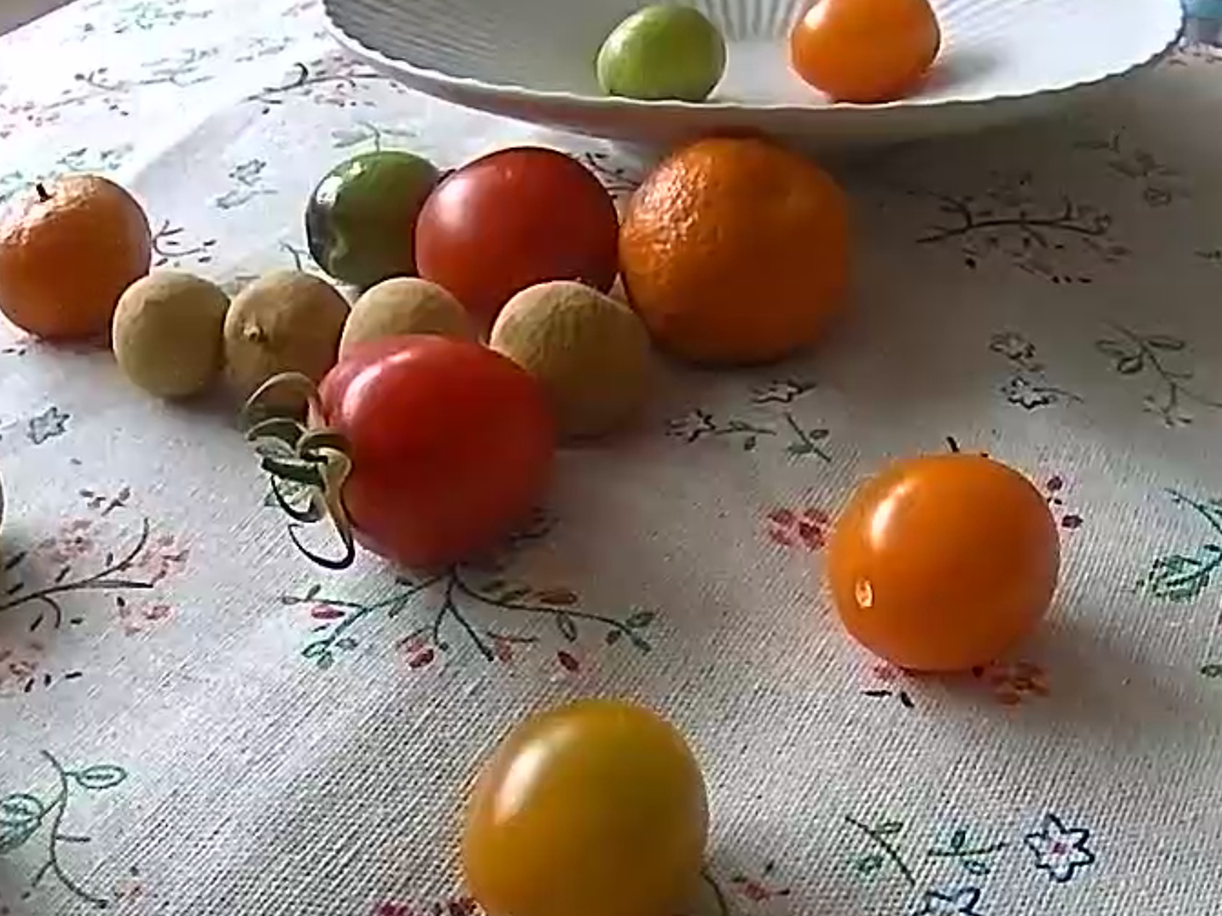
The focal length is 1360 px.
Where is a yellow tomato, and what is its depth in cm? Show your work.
Position in the image: (585, 824)
Opposite edges: (465, 815), (707, 846)
Apparent span = sqrt((707 - 465)**2 + (846 - 815)**2) = 244 px
True span ~ 2.8 cm
Distance from the camera = focal length * true span / apparent span = 1360 * 2.8 / 244 = 15.6 cm
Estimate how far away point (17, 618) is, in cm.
19.9
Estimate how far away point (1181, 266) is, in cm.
28.0
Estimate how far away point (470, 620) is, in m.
0.195
